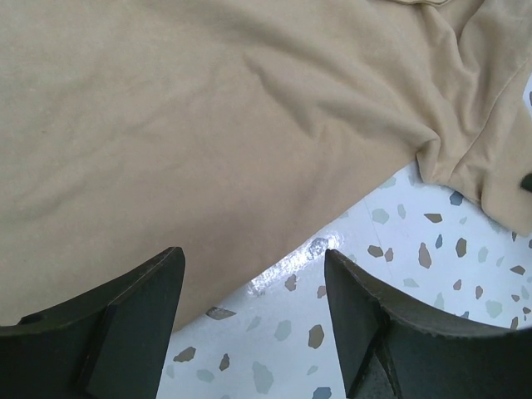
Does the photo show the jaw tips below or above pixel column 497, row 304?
above
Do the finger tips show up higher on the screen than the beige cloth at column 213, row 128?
no
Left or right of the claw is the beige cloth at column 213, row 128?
left
